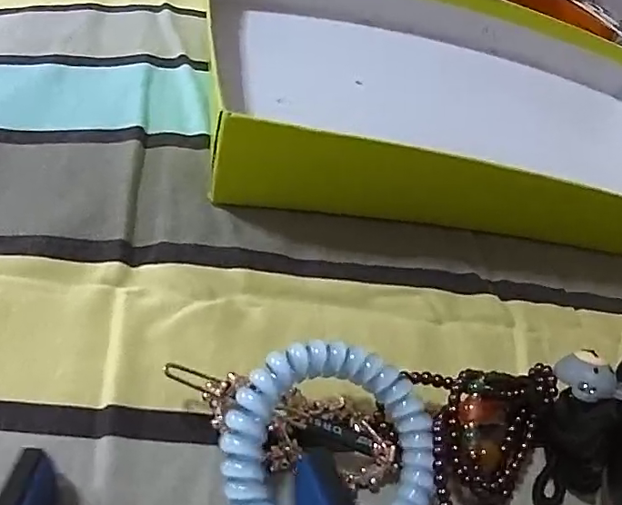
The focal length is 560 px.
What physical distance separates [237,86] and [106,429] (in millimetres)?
143

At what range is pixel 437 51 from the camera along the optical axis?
10.97 inches

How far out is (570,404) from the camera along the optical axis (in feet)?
0.458

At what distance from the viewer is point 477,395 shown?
5.38 inches

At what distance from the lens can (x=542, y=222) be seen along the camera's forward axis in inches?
7.54

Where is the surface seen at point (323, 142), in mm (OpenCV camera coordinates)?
(4, -31, 155)

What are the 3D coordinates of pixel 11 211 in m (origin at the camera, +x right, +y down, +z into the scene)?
(-0.089, -0.014, 0.151)

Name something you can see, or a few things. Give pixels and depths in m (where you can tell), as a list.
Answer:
- black band (577, 437)
- empty lime-green box (455, 163): 0.165 m
- light-blue coil bracelet (315, 447)

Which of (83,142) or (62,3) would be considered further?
(62,3)

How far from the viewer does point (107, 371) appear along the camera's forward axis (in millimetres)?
128

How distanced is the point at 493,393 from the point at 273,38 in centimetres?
18.1

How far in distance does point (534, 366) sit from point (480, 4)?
8.44 inches

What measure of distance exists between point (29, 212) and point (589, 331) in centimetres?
19.2

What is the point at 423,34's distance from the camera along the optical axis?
28.7 cm

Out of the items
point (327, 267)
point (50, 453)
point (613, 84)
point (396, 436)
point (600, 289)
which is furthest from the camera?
point (613, 84)

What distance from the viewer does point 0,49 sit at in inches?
8.10

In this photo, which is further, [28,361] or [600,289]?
[600,289]

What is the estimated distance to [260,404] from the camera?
12.3 cm
